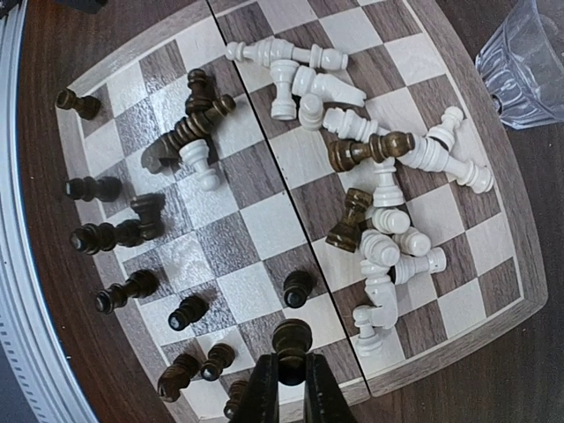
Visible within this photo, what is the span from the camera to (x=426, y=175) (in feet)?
0.513

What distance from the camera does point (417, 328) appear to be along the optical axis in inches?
6.22

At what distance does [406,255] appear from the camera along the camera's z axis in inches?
5.83

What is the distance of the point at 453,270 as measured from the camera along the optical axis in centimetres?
15.6

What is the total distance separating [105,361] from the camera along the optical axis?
0.677 feet

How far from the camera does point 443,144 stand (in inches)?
5.61

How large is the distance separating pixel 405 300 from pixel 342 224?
61 millimetres

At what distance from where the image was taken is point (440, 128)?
142 millimetres

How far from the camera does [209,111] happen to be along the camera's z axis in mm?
153

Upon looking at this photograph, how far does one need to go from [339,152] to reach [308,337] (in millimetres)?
87

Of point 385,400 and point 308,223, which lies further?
point 385,400

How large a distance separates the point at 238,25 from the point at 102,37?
0.141 metres

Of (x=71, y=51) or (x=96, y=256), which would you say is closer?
(x=96, y=256)

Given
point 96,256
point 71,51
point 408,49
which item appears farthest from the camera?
point 71,51

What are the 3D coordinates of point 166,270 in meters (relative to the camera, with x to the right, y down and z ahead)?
(-0.073, 0.037, 0.171)

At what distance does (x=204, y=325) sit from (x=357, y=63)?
18.2 cm

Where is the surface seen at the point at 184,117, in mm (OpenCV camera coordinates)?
(-56, -50, 153)

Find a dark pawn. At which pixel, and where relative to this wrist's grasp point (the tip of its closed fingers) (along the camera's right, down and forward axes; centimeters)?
(293, 337), offset (0.1, -0.8, 1.0)
